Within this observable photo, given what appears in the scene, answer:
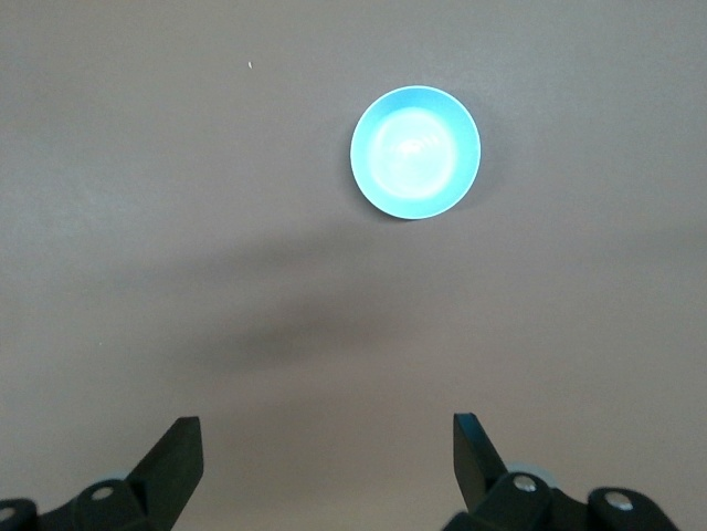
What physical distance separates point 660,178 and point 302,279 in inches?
14.87

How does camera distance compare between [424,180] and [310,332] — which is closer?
[424,180]

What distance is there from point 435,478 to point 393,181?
349mm

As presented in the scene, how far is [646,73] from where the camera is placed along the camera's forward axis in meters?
0.403

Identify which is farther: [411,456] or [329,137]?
[411,456]

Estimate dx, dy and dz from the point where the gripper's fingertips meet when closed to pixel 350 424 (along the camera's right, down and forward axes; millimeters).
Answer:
(4, 122, 332)

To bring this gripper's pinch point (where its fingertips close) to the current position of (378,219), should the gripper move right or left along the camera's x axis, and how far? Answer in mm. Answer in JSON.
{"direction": "right", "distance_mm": 34}

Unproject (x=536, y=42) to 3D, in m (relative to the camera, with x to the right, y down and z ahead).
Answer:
(0.171, -0.214, 0.403)

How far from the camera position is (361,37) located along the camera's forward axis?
1.345 feet

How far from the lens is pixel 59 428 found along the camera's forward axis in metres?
0.517

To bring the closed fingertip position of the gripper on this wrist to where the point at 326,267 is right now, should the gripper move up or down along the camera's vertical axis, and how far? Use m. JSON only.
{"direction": "up", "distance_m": 0.060}

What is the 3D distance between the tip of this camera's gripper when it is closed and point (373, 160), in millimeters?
312

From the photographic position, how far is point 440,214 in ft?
1.449

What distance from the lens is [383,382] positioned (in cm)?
48.3

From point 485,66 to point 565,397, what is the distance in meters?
0.362

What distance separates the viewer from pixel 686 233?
16.99 inches

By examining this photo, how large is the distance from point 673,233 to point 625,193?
6.7cm

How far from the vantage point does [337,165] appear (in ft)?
1.431

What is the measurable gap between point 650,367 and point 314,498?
0.414m

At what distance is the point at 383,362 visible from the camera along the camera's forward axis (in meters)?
0.478

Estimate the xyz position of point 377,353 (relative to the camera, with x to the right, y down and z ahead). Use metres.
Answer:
(0.023, 0.096, 0.476)

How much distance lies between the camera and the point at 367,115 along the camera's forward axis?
403mm

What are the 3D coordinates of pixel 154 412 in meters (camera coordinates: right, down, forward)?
(-0.241, 0.172, 0.506)

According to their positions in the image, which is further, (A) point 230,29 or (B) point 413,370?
(B) point 413,370

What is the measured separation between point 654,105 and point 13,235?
2.232ft
